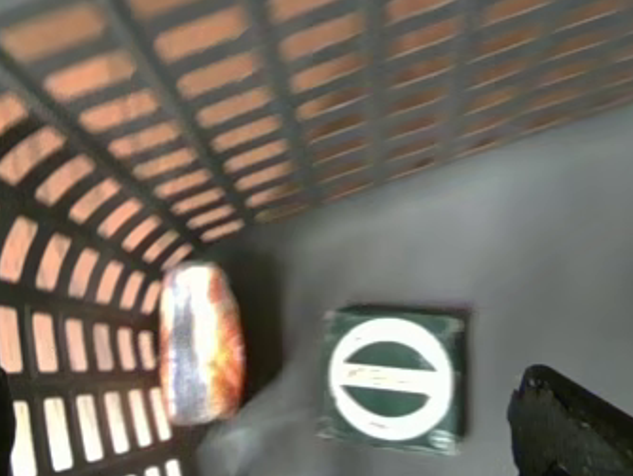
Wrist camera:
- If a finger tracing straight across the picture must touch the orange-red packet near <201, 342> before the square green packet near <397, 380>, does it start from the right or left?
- Left
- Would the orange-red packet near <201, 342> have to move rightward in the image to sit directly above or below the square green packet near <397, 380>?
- Yes
